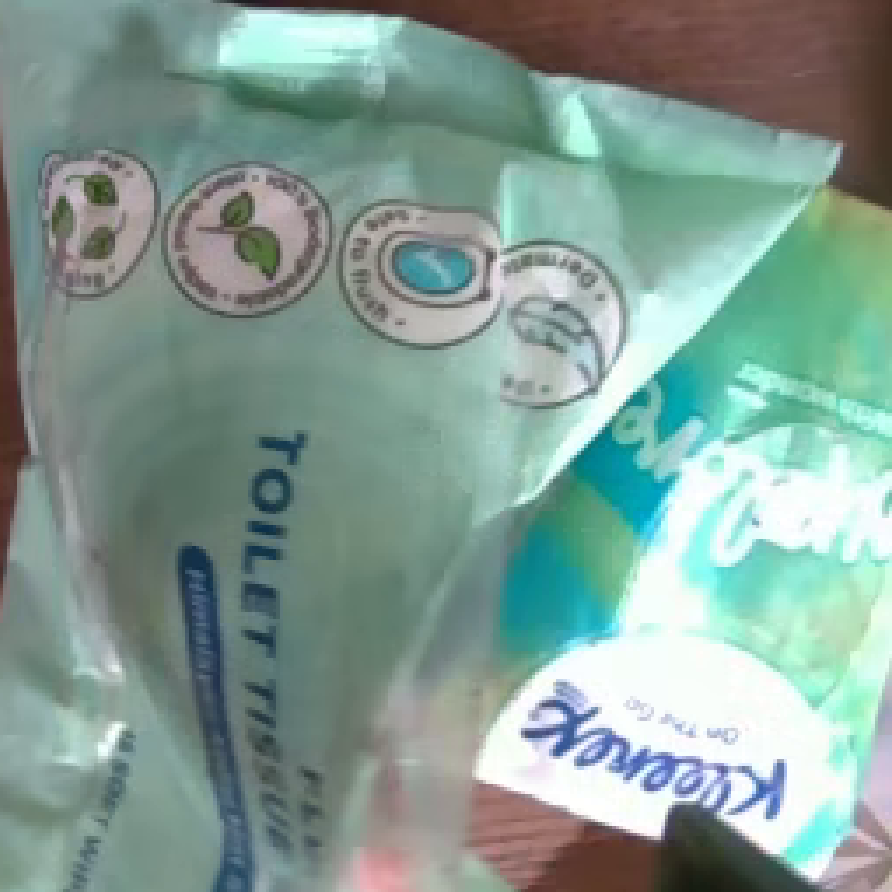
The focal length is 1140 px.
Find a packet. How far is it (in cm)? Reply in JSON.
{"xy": [739, 533], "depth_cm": 11.4}
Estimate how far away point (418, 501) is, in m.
0.095
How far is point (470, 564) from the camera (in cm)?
9.6
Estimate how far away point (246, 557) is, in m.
0.097
